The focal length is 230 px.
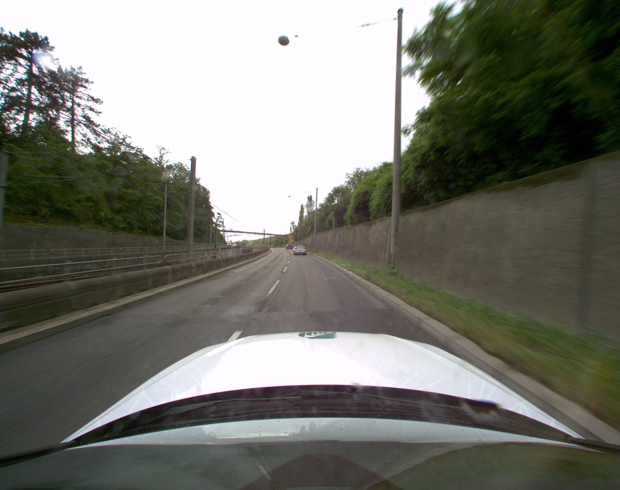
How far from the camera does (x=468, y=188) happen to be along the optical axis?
355 inches

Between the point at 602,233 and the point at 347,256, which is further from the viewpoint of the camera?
the point at 347,256

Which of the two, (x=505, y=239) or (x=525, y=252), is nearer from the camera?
(x=525, y=252)

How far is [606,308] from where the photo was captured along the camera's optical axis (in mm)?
2776

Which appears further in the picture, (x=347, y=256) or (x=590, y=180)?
(x=347, y=256)

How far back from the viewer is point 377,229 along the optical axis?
1216cm

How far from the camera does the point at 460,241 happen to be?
18.3 ft

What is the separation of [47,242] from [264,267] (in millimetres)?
20952

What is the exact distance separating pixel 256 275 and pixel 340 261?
718cm

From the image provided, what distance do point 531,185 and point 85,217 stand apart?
38223 mm

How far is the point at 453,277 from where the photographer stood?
567 centimetres

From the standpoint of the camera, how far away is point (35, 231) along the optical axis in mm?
19592

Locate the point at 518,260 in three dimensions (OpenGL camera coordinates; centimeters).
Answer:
(353, -29, -400)

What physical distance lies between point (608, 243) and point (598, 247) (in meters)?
0.11

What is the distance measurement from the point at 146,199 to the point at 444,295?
4243 centimetres

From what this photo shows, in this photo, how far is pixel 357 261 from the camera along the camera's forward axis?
14923 mm

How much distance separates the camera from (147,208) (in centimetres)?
3972

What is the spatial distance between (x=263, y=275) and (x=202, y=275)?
276 cm

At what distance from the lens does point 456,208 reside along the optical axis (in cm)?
588

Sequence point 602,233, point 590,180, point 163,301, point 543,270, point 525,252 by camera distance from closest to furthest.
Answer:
point 602,233
point 590,180
point 543,270
point 525,252
point 163,301

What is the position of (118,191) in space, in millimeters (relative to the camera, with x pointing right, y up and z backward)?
(-28838, 7609, -34137)

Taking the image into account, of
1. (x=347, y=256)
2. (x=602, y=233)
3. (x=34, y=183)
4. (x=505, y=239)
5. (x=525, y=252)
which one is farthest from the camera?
(x=34, y=183)

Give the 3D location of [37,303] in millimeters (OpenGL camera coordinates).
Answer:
(-5083, -1091, -4263)
